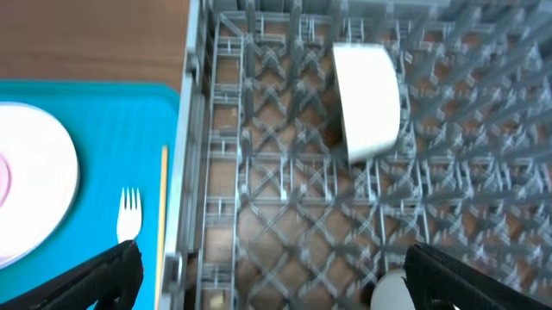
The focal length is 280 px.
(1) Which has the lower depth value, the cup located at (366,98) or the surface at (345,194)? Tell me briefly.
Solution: That's the cup located at (366,98).
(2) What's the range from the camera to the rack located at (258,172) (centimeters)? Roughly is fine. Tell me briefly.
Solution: I'd say 33 centimetres.
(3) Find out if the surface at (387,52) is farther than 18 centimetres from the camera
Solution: yep
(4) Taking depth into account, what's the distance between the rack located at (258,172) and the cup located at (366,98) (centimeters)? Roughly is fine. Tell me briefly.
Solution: Close to 15 centimetres.
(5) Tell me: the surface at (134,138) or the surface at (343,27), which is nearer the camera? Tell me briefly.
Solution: The surface at (134,138) is closer.
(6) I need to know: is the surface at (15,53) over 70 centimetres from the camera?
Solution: nope
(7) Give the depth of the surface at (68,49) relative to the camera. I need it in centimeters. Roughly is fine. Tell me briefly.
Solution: Its depth is about 37 centimetres.
